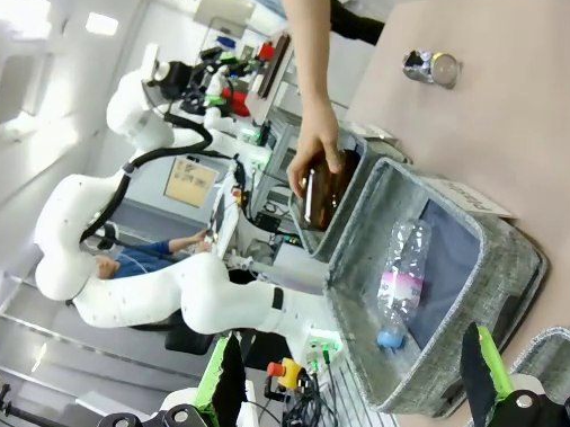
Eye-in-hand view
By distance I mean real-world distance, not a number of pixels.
As the crow flies, pixel (x=270, y=176) to pixel (x=401, y=28) is 5 ft.
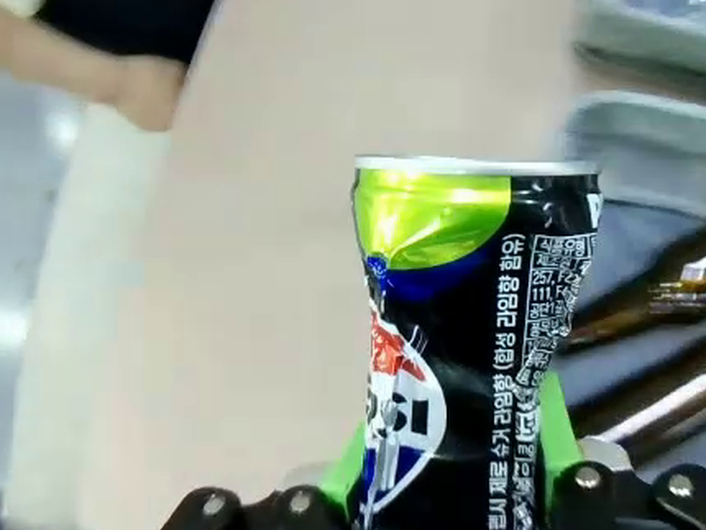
As the crow flies, pixel (x=240, y=99) to pixel (x=12, y=306) is 6 ft.
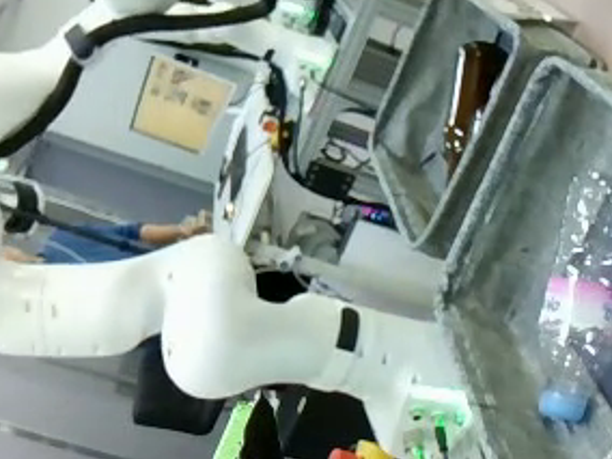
As the crow flies, pixel (x=212, y=85) to pixel (x=589, y=39) is 8 ft.
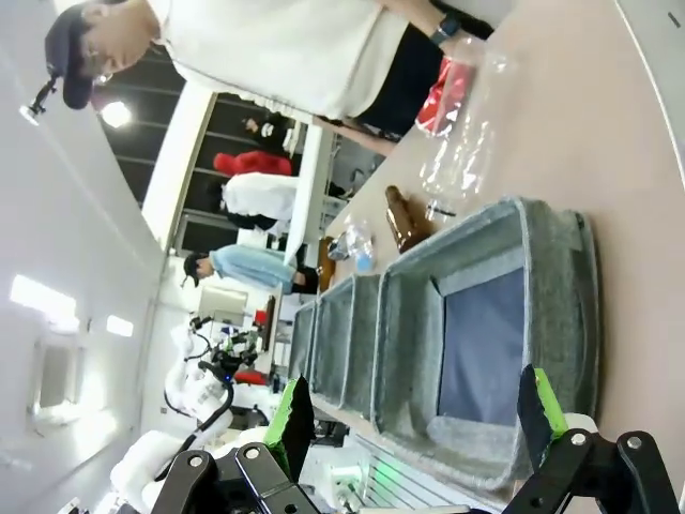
As the crow flies, pixel (x=667, y=257) to pixel (x=192, y=236) is 20 ft.
